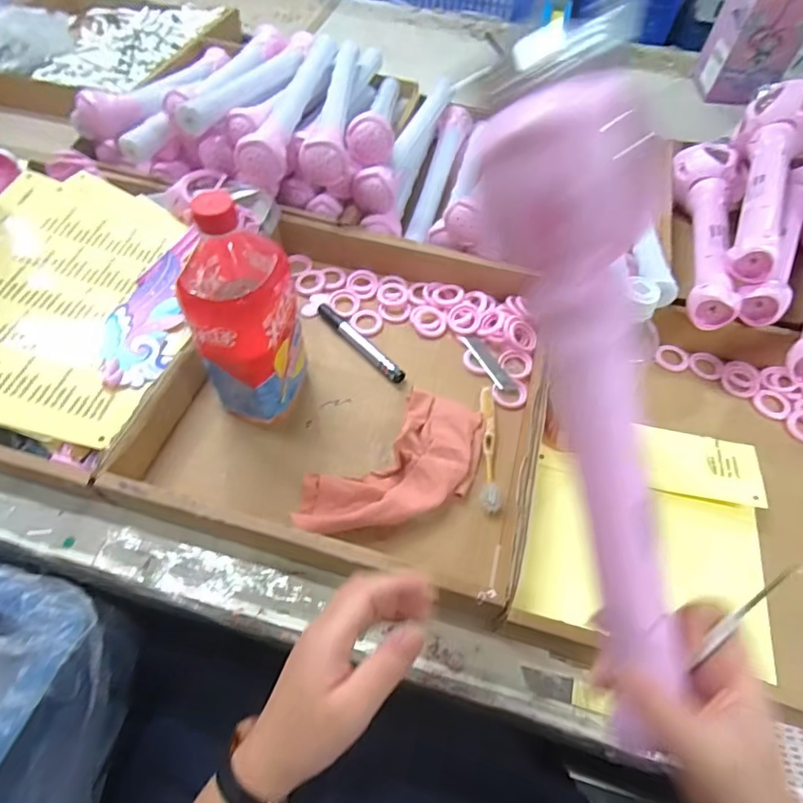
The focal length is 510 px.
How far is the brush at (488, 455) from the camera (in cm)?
49.9
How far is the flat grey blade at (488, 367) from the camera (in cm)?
55.6
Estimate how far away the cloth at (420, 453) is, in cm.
46.8
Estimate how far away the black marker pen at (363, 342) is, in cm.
56.3
